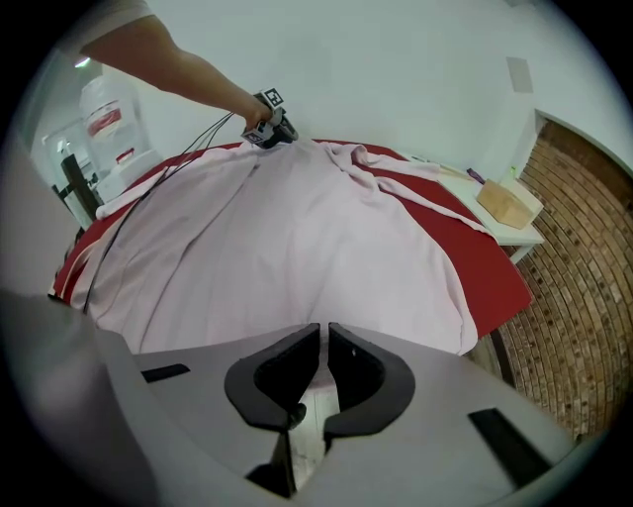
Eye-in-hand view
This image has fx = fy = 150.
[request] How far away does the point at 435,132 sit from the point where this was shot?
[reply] Approximately 0.546 metres.
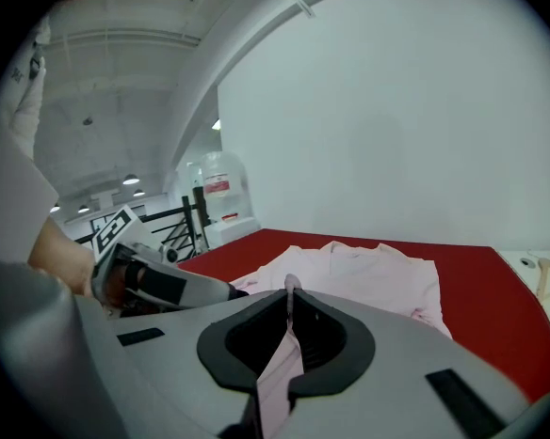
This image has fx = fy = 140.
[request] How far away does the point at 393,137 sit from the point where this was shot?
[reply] Approximately 0.361 metres.
